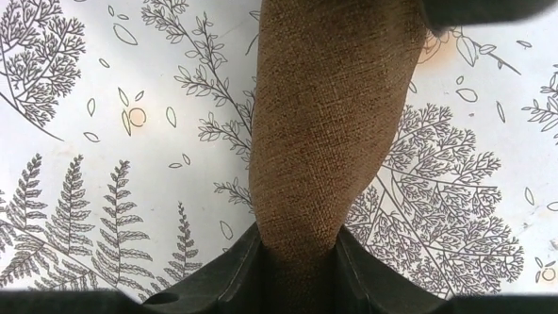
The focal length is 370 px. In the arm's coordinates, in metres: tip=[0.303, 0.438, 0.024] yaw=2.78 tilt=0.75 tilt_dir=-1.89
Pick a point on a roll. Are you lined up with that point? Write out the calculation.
Roll: at (320, 93)
Going straight down, the gripper lands at: (298, 230)
Offset right in the image ≈ 0.008 m
Offset up in the image ≈ 0.049 m
Image right, in the arm's axes = (cos(yaw), sin(yaw)) = (cos(2.78), sin(2.78)) = (-0.935, 0.354)
Image up, in the arm's axes = (-sin(yaw), cos(yaw)) = (-0.354, -0.935)
Move = offset right × image right + offset up × image up = 0.008 × (-0.935, 0.354) + 0.049 × (-0.354, -0.935) = (-0.025, -0.043) m
New position = tip + move = (0.303, 0.438) + (-0.025, -0.043) = (0.278, 0.395) m
Distance to move = √((-0.025)² + (-0.043)²) = 0.050 m
Lined up (within 0.02 m)? 0.050 ≥ 0.02, so no
